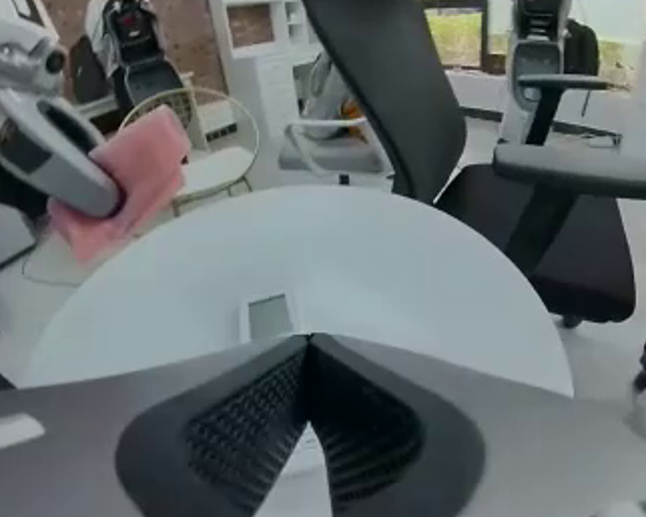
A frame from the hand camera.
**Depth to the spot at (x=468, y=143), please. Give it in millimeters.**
2213

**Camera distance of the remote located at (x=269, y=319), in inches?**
10.4

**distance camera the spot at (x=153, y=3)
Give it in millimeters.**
1806

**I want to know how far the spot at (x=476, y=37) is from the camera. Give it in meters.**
2.272

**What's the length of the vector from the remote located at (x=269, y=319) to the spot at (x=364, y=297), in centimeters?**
8.7

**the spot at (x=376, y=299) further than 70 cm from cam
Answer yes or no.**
No

